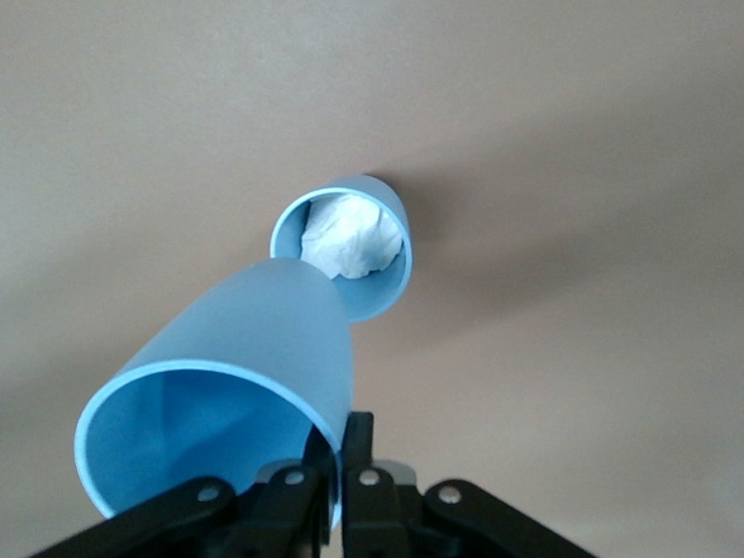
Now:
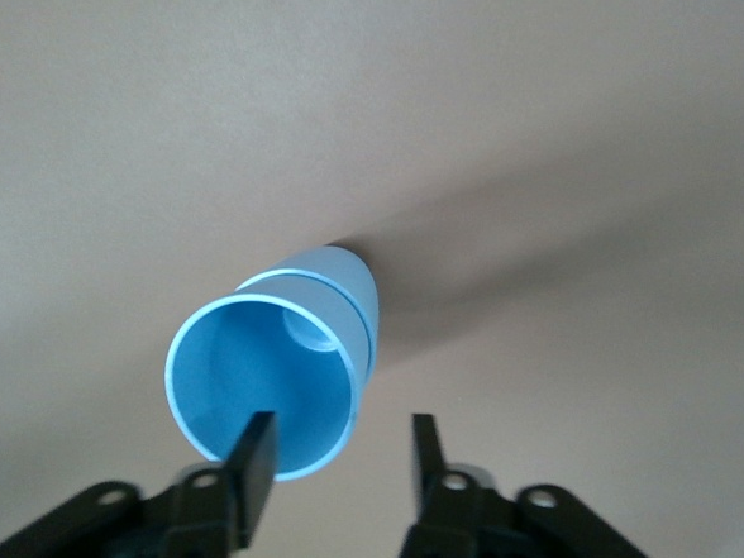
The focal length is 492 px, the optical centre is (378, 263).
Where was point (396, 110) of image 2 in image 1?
[421, 43]
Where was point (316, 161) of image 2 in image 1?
[346, 92]
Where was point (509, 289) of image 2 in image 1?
[523, 215]
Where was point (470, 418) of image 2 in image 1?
[483, 337]
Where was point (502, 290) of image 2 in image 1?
[517, 216]
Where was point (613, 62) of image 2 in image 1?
out of view
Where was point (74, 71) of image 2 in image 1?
[122, 6]
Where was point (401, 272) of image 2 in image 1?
[423, 198]
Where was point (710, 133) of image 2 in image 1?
[719, 64]
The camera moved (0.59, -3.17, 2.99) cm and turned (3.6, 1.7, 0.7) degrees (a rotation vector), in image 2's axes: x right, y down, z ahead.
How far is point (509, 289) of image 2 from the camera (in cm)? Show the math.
Match in image 1: (523, 215)
Lens distortion: small
Corrected for the turn = (523, 215) rotated by (-3.6, -1.7, -0.7) degrees = (506, 245)
Shift in y = 245 - 289 = -44 px
Pixels from centre = 245 - 263 = -18 px
Depth = (focal length · move down - pixels from centre · move ahead) / shift = (492 · (-3.17) - (-18) · 2.99) / (-44) = (-1559.64 - (-53.82)) / (-44) = -1505.82 / (-44) = 34.2 cm
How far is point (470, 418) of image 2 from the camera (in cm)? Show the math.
Match in image 1: (483, 337)
Lens distortion: small
Corrected for the turn = (483, 337) rotated by (-3.6, -1.7, -0.7) degrees = (470, 367)
Shift in y = 367 - 418 = -51 px
Pixels from centre = 367 - 263 = 104 px
Depth = (focal length · move down - pixels from centre · move ahead) / shift = (492 · (-3.17) - 104 · 2.99) / (-51) = (-1559.64 - 310.96) / (-51) = -1870.6 / (-51) = 36.7 cm
